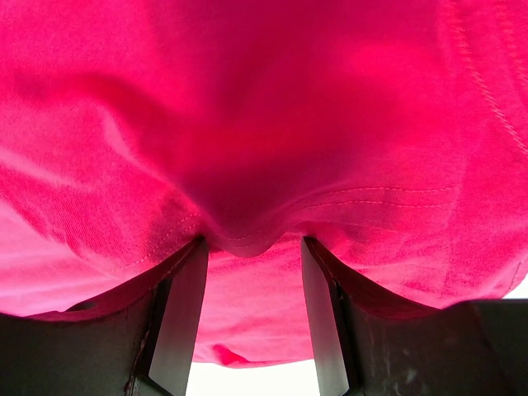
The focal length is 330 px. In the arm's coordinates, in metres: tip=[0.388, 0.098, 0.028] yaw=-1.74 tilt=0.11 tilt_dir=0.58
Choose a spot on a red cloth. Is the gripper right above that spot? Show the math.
Red cloth: at (256, 125)
Going straight down, the gripper lands at: (254, 242)
Error right in the image ≈ 0.003 m
Error up in the image ≈ 0.063 m
Image right, in the arm's axes = (cos(yaw), sin(yaw)) = (cos(-1.74), sin(-1.74)) = (-0.168, -0.986)
Image up, in the arm's axes = (-sin(yaw), cos(yaw)) = (0.986, -0.168)
Move = error right * image right + error up * image up = 0.003 * (-0.168, -0.986) + 0.063 * (0.986, -0.168) = (0.062, -0.014) m
New position = tip + move = (0.388, 0.098) + (0.062, -0.014) = (0.450, 0.084) m
Distance to move = sqrt(0.062^2 + (-0.014)^2) = 0.064 m
Lined up (within 0.02 m)? 0.064 >= 0.02, so no
